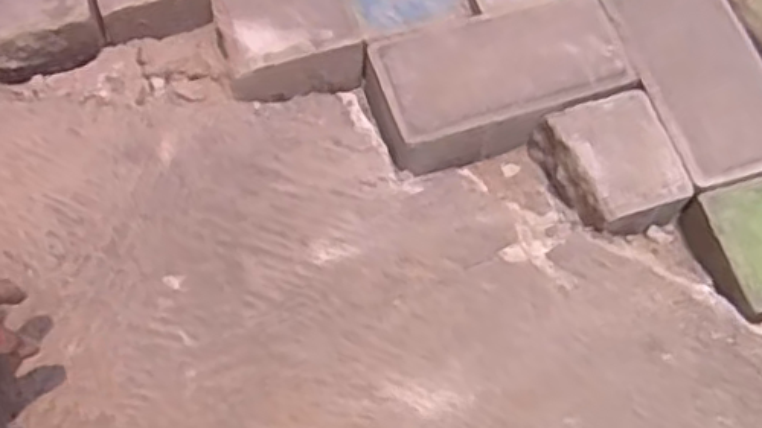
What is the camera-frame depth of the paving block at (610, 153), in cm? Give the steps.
Edges: (578, 104), (646, 229)
Real size across the line of sight ≈ 11.6 cm
Apparent size = sqrt((646 - 578)^2 + (229 - 104)^2) = 142 px
Focal length ≈ 870 px
Distance from the camera = focal length * real size / apparent size = 870 * 11.6 / 142 = 71.1 cm
